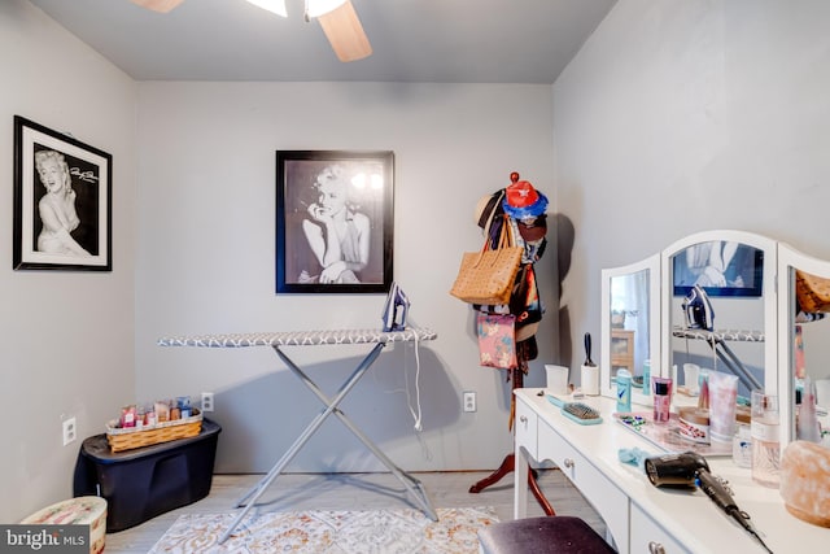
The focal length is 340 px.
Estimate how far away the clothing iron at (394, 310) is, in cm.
169.4
